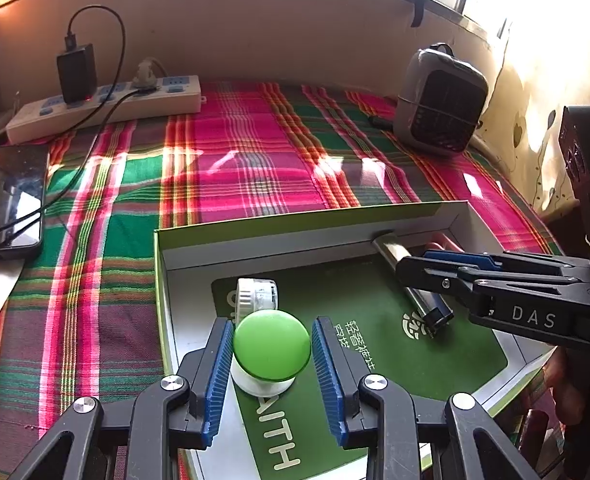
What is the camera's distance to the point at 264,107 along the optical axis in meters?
0.351

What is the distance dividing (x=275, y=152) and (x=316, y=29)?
10.50 inches

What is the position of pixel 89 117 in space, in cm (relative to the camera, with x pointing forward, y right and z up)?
(24.9, -22.2, 13.8)

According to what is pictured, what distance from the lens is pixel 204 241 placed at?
0.160 m

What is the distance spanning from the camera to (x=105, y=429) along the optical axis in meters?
0.055

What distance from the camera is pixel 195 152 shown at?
0.835 ft

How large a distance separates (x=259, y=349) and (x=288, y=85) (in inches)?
16.70

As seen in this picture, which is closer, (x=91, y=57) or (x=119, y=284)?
(x=119, y=284)

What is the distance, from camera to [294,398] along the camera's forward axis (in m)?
0.133

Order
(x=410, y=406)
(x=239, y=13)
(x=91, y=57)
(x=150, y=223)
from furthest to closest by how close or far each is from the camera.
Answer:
(x=239, y=13)
(x=91, y=57)
(x=150, y=223)
(x=410, y=406)

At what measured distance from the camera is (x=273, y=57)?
39.9 centimetres

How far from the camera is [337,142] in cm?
32.1

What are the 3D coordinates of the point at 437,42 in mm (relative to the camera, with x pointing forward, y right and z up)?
(414, 270, 362)

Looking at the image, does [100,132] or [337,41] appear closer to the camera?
[100,132]

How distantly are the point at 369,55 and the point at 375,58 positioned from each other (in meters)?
0.013

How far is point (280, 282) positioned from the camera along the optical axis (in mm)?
178

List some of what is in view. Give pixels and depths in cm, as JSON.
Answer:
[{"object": "plaid-covered table", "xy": [223, 162], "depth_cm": 24.8}]

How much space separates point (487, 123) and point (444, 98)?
0.315 metres
